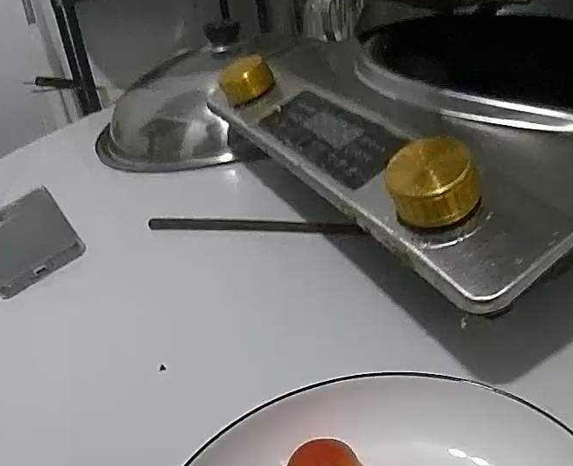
Between point (483, 205) and point (148, 313), what's closest to the camera? Reply in plain English.

Point (483, 205), by the look of it.

From the camera's point of view, which is nearer: point (245, 448) or point (189, 333)? Reply in plain English.

Point (245, 448) is closest.

Which object, point (559, 134) or point (521, 404), has more distance to the camera? Reply in plain English.

Farther: point (559, 134)

What is the direct line distance between point (521, 404) and point (559, 134), in cm? A rough figure will do. Reply in plain English.

It comes to 16 cm.

For this image, is point (141, 383) less than 50 cm away from the camera? Yes or no?

yes

From point (189, 333), how far is point (141, 383), in cm? A rough figure will do. Reply in plain English.

~4 cm

In the actual world, point (148, 313) is how far from point (483, 205), in cm? A rough figure will do. Reply in plain English.

Around 20 cm.

